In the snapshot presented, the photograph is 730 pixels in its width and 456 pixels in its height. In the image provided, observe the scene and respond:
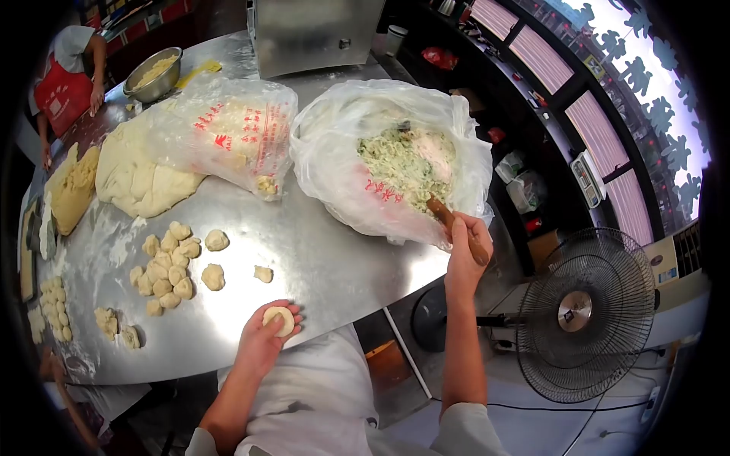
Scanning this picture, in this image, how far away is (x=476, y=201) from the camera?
1.366 feet

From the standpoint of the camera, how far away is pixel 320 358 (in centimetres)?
46.3

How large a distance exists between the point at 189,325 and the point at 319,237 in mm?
344

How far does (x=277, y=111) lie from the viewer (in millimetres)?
464

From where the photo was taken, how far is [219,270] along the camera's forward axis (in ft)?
1.324

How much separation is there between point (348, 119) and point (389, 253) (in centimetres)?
28.2

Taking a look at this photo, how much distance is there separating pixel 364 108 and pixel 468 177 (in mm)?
248

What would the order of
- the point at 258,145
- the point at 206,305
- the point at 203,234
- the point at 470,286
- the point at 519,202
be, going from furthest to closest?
the point at 519,202 → the point at 258,145 → the point at 203,234 → the point at 206,305 → the point at 470,286

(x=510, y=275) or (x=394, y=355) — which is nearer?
(x=394, y=355)

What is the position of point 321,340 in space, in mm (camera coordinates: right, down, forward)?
(-96, 291, 516)

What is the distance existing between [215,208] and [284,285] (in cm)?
23.0

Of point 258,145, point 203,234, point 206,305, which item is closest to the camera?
point 206,305

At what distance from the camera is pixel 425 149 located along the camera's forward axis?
1.491 feet

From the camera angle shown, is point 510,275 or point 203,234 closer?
point 203,234

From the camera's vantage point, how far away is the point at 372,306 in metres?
0.450

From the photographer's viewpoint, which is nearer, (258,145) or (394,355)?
(258,145)

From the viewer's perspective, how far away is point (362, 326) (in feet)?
4.127

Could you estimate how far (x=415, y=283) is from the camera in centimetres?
48.0

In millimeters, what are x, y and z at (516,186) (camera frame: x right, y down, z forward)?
(1206, -277, 1510)

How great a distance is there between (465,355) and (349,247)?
0.308 metres

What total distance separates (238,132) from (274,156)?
103 millimetres

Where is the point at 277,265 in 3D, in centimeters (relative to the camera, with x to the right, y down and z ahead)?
(-16.5, 8.6, 43.9)

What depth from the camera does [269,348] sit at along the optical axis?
333mm
